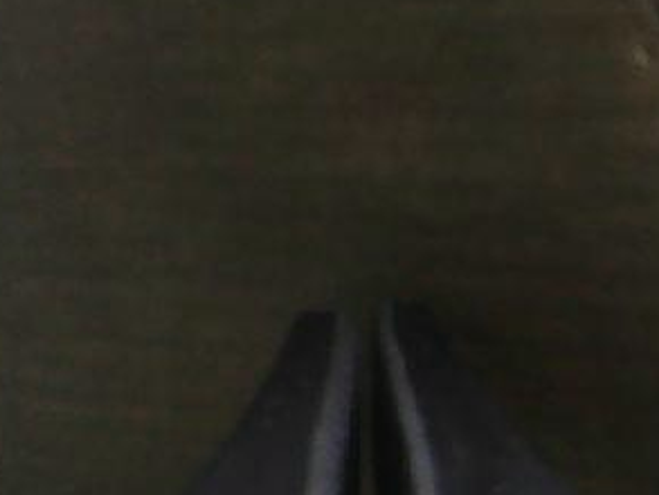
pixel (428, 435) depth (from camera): 3.6 in.
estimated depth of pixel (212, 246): 5.4 in.
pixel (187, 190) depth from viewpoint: 5.4 in.
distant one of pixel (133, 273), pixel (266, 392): Pixel (133, 273).
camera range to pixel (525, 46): 4.4 in.
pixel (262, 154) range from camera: 5.1 in.
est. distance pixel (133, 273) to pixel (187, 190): 0.6 in.
